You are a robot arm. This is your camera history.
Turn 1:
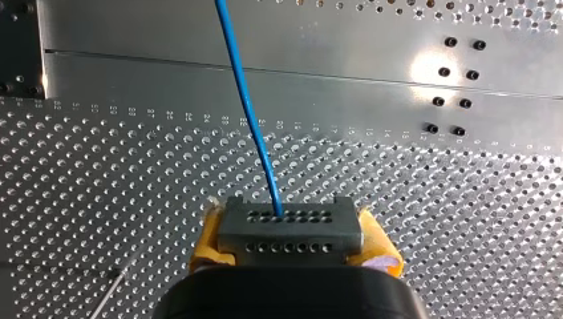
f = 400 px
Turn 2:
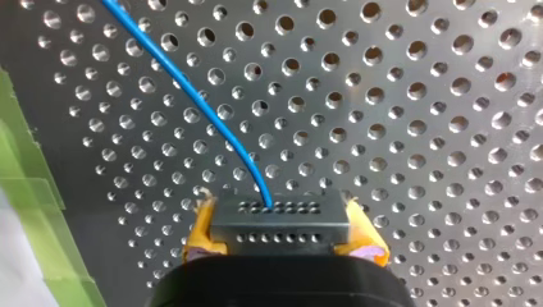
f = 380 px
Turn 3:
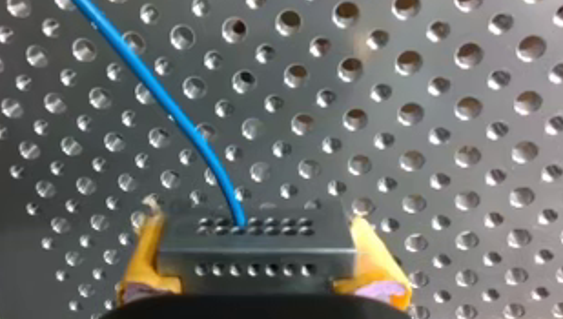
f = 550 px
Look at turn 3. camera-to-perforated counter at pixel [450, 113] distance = 20.8 centimetres
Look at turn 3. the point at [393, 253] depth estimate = 24.3 centimetres
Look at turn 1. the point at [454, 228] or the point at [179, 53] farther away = the point at [454, 228]
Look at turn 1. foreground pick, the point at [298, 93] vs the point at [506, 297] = the point at [298, 93]
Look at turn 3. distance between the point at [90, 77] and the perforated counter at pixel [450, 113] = 13.9 centimetres
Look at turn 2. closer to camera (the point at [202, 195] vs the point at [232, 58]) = the point at [232, 58]
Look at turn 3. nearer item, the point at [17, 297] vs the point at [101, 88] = the point at [101, 88]
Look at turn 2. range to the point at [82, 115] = 22.8 centimetres
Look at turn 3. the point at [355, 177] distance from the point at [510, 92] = 6.4 centimetres
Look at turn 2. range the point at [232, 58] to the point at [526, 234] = 19.5 centimetres
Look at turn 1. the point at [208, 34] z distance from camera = 40.8 centimetres
